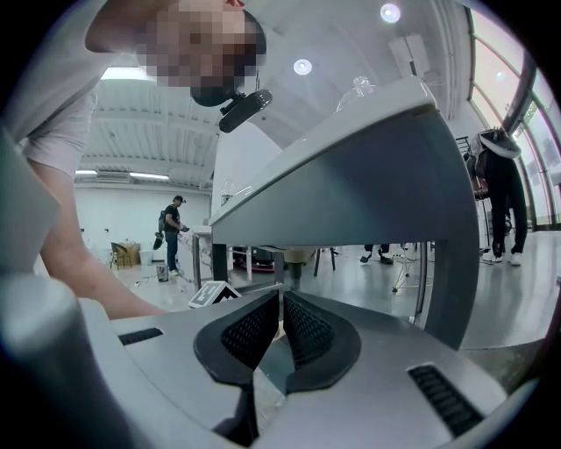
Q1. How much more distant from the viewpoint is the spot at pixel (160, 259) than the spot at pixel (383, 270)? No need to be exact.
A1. ~224 centimetres

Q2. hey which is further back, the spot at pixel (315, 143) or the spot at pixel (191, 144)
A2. the spot at pixel (191, 144)

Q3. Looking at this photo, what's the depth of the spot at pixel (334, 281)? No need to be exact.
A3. ~105 centimetres

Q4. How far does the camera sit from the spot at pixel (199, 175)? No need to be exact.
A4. ~353 centimetres

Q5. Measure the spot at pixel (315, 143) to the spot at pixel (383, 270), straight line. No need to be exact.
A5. ~159 centimetres

